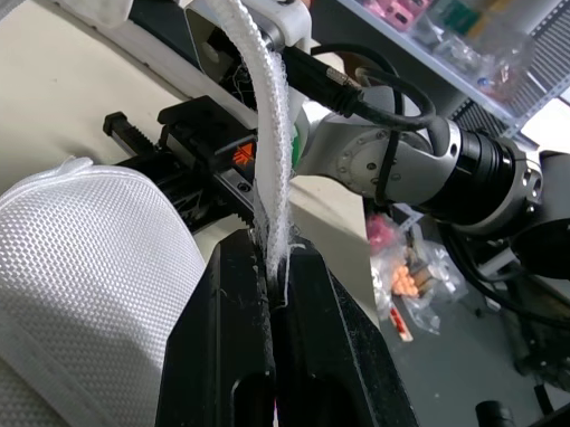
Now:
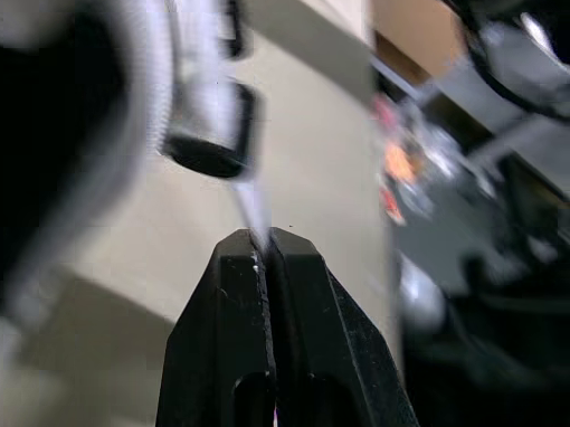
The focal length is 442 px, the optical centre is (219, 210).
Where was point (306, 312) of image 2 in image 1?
on the gripper
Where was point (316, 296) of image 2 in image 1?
on the gripper
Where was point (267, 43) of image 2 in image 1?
hidden
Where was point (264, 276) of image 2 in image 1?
on the gripper
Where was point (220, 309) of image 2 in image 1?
on the gripper
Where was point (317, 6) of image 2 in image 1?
[320, 208]
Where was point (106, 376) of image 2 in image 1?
out of view
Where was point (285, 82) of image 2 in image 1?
hidden
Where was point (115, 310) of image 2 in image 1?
out of view
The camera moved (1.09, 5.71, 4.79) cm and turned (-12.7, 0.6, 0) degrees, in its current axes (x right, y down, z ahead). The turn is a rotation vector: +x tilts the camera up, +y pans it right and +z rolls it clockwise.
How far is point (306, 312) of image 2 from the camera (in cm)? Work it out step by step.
Same point in image 1: it moves with the camera, so can't triangulate
Estimated depth ≈ 6.7 cm
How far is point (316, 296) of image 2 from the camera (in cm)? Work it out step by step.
Same point in image 1: it moves with the camera, so can't triangulate
Estimated depth ≈ 7.0 cm
